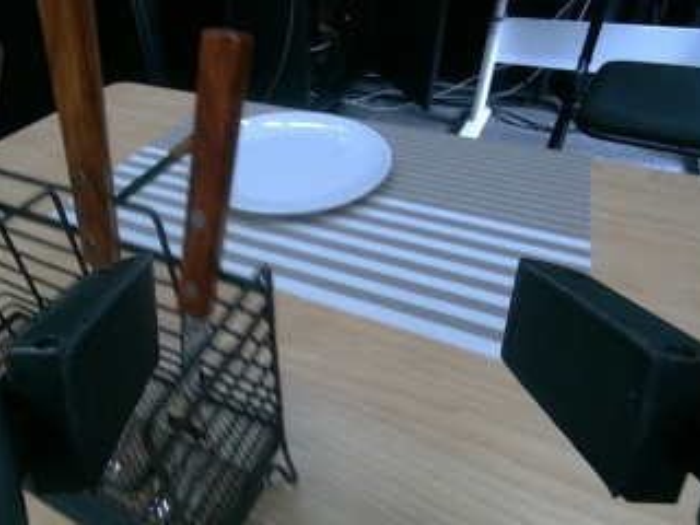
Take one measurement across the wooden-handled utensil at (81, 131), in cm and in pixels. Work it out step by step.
Physical size: about 1.4 cm
Edge pixels: (64, 134), (105, 127)
Size in pixels = sqrt((105 - 64)^2 + (134 - 127)^2) = 42 px
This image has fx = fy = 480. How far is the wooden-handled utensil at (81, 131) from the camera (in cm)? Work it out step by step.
Depth = focal length * physical size / size in pixels = 480 * 1.4 / 42 = 16.0 cm
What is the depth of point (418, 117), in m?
1.933
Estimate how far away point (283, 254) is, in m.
0.387
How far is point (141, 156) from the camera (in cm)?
52.8
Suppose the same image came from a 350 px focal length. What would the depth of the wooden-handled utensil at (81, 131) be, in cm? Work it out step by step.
Depth = focal length * physical size / size in pixels = 350 * 1.4 / 42 = 11.7 cm
